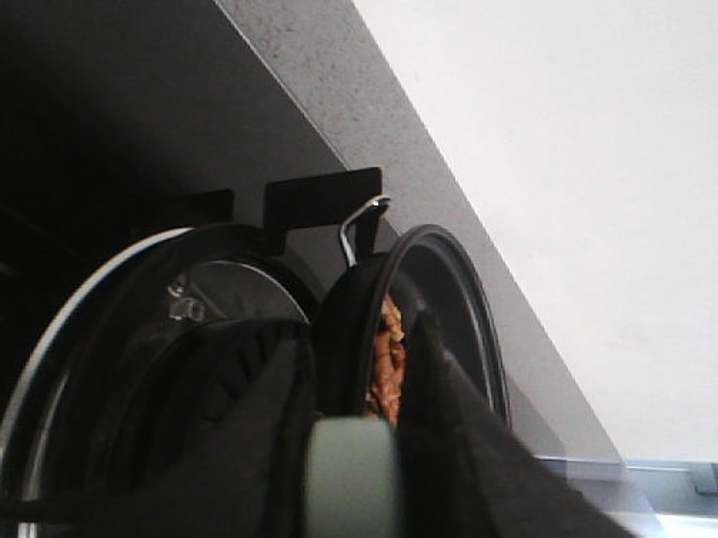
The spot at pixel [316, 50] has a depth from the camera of 35.5 centimetres.
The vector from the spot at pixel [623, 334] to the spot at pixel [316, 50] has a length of 52.7 centimetres.
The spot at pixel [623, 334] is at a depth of 74.7 centimetres.
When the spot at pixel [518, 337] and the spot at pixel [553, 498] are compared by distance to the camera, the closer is the spot at pixel [553, 498].
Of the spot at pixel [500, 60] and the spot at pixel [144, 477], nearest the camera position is the spot at pixel [144, 477].
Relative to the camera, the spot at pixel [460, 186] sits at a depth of 54.6 centimetres.
